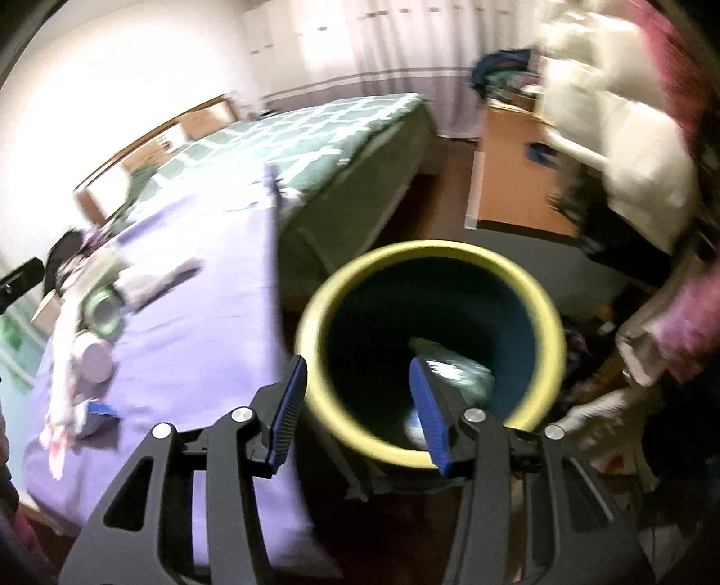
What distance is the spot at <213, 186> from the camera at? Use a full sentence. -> The spot at <213, 186> lies at roughly 44 cm from the camera.
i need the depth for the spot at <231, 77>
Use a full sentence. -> The camera's distance to the spot at <231, 77> comes out to 221 cm.
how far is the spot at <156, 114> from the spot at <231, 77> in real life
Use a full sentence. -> The real-world distance between the spot at <231, 77> and the spot at <156, 114> is approximately 107 cm.
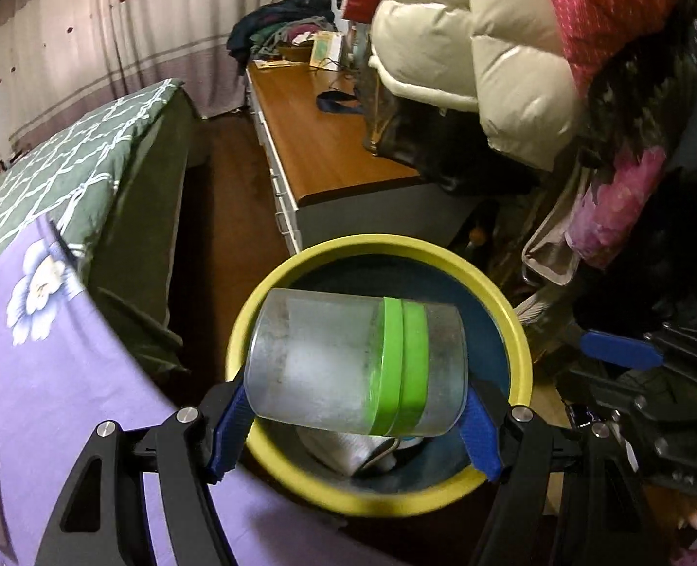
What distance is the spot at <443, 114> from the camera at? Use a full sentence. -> The spot at <443, 114> lies at roughly 34 cm from the camera.
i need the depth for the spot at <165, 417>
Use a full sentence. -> The camera's distance to the spot at <165, 417> comes out to 12 cm.
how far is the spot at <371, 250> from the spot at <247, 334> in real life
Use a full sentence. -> The real-world distance between the spot at <247, 334> and the spot at <371, 250> is approximately 14 cm.
